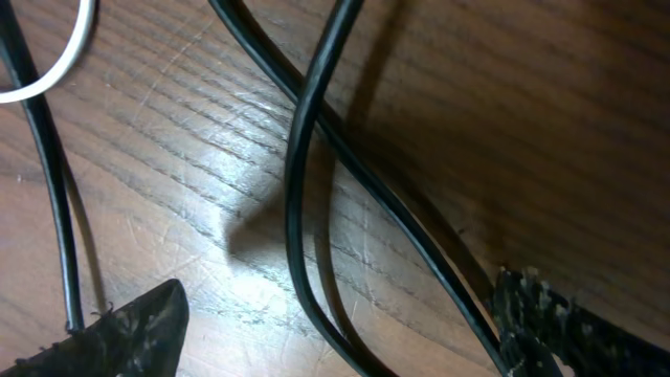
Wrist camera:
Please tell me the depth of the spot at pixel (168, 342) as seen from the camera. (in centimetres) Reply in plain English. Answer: Looks like 8.4 centimetres.
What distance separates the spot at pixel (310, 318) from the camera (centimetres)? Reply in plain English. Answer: Looks like 10.7 centimetres.
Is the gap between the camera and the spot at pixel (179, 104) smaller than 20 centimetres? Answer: yes
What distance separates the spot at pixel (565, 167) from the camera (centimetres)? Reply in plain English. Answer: 8.2 centimetres from the camera.
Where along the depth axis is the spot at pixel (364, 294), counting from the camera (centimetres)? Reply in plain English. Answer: Estimated at 10.6 centimetres.
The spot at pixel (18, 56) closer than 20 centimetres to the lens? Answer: yes
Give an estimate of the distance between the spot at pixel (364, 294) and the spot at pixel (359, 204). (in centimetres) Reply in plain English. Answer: Close to 3.0 centimetres.
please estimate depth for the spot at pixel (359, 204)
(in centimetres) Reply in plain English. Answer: About 9.6 centimetres.
